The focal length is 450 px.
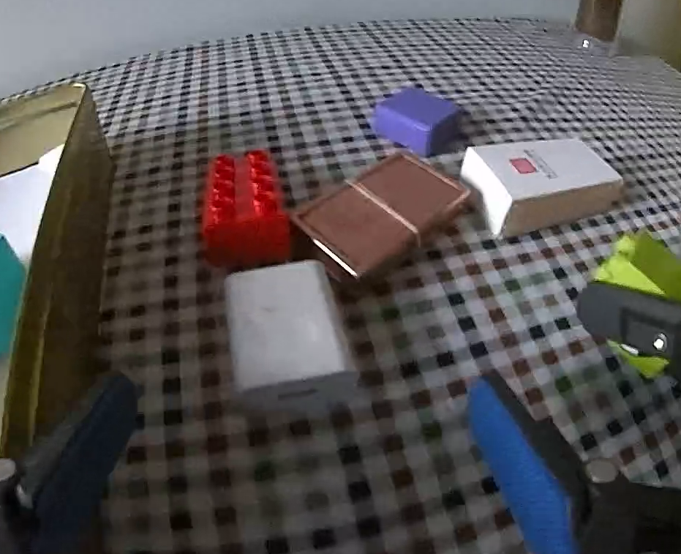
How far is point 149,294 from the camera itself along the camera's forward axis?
16.9cm

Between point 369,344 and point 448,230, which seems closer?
point 369,344

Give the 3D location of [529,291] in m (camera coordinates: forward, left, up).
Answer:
(0.175, -0.079, -0.007)

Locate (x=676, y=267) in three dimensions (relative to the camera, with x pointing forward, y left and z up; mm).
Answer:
(132, -125, 2)

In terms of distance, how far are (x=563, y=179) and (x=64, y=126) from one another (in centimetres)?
26.5

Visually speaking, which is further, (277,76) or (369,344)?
(277,76)

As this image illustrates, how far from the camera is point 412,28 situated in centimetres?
38.2

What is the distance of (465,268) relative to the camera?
18.3 centimetres

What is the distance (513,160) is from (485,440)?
5.38 inches

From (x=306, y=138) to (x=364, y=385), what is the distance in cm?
15.2

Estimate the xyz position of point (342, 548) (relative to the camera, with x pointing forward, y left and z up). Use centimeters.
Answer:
(11.2, -0.2, -7.8)

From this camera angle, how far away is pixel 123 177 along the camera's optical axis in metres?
0.22

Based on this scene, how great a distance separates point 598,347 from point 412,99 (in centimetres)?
16.7

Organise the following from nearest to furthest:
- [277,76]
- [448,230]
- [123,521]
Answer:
[123,521] → [448,230] → [277,76]

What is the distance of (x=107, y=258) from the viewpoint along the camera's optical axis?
18.1 cm

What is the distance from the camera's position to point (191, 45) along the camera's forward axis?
35.0 cm

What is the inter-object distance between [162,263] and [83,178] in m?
0.05

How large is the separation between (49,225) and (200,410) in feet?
0.27

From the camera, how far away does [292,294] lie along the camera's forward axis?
0.14 m

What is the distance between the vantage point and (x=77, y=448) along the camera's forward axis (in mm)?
73

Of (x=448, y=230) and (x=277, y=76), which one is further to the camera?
(x=277, y=76)

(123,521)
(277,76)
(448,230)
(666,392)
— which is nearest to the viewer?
(123,521)

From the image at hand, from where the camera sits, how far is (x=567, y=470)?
0.07 metres
